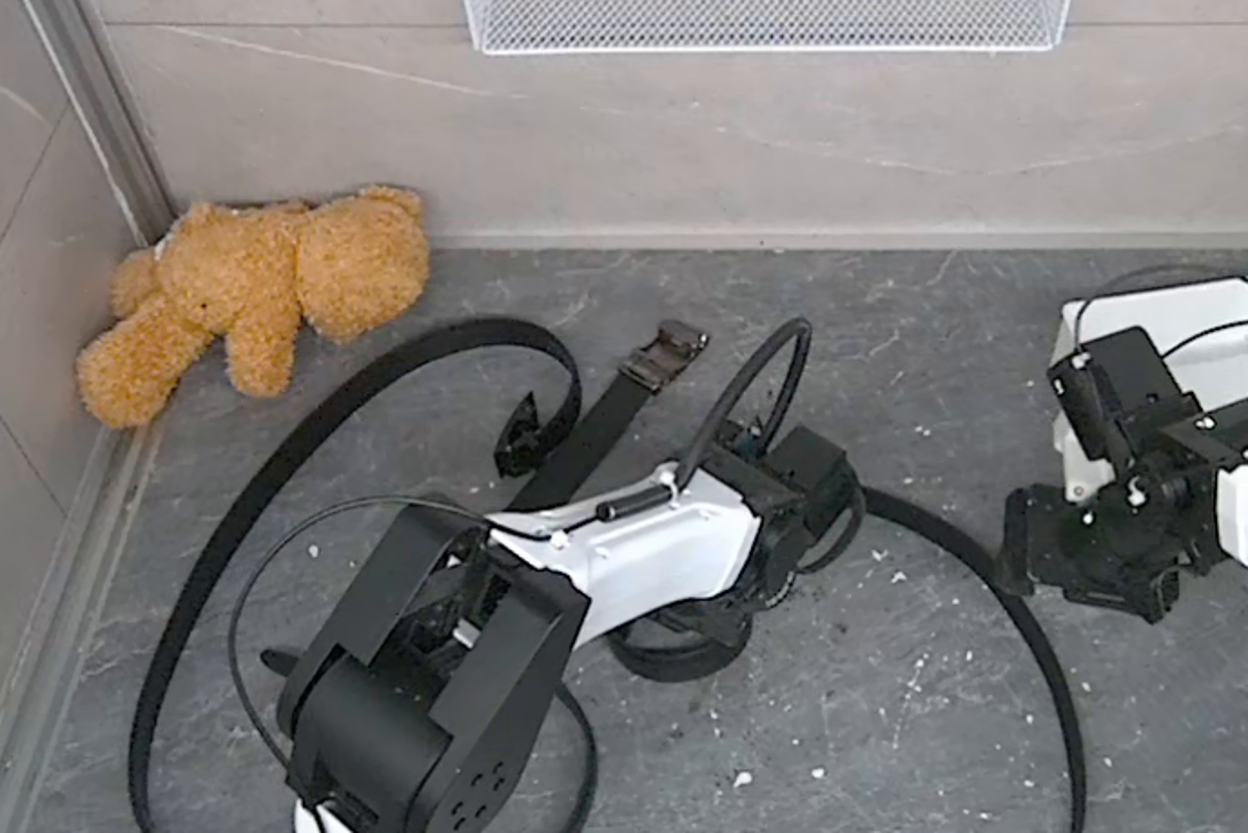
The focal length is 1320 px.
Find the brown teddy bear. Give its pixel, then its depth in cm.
(340, 265), 108.1 cm
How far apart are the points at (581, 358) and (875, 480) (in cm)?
27.5
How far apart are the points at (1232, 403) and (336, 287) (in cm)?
70.6
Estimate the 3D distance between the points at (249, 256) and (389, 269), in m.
0.12
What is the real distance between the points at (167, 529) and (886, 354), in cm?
60.5
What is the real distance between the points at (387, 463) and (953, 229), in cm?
56.6
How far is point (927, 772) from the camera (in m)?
0.92
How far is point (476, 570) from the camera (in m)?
0.58
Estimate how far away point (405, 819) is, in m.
0.53
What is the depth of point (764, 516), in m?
0.72
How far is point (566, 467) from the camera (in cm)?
107.6
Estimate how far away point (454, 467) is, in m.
1.08
